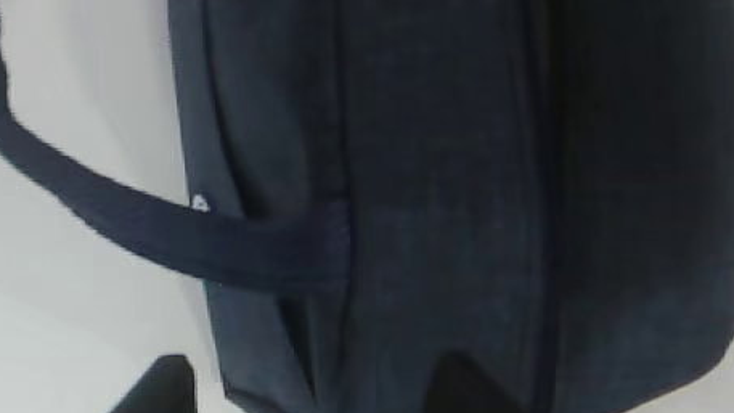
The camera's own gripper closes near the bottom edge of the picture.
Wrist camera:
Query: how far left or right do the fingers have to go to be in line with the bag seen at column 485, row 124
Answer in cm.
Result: Right: 4.2 centimetres.
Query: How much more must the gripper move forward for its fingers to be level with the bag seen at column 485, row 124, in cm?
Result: 8.3 centimetres.
